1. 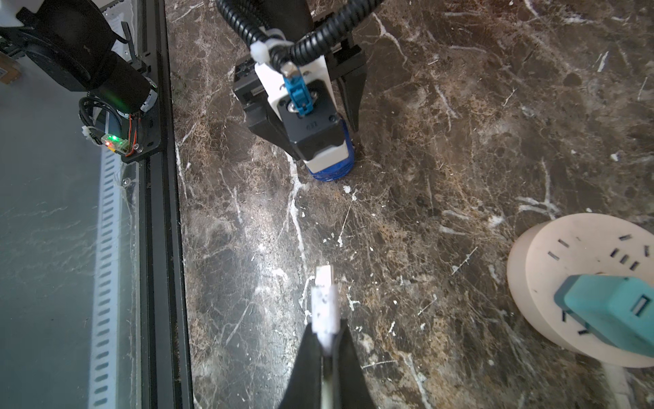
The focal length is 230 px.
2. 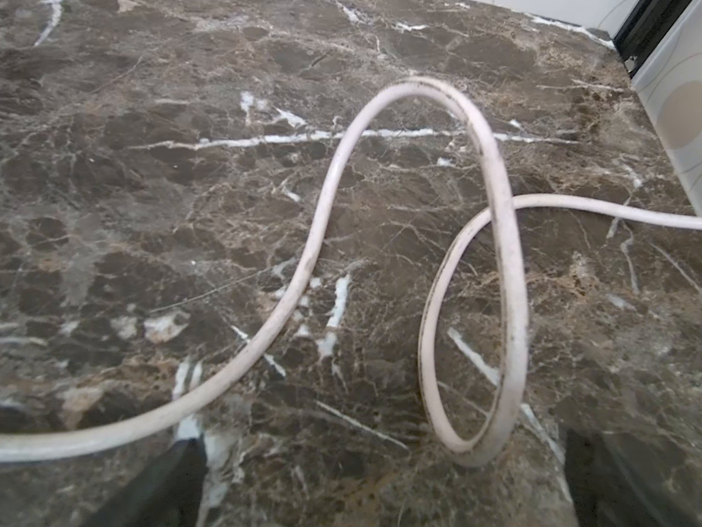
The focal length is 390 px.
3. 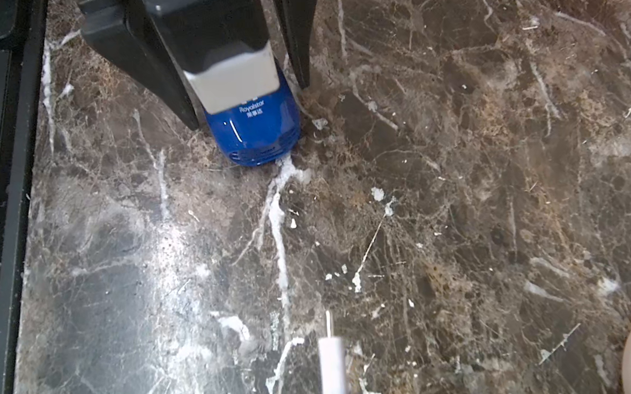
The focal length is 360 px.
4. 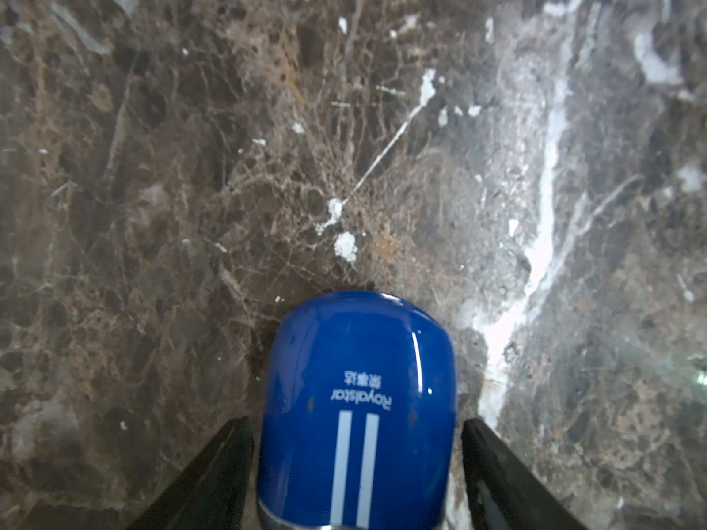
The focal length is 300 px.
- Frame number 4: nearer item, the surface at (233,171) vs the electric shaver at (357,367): the electric shaver at (357,367)
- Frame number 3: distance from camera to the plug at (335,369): 8.7cm
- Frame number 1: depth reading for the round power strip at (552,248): 18.1cm
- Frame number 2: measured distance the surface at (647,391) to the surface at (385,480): 13.2cm
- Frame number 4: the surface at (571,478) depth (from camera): 10.8cm
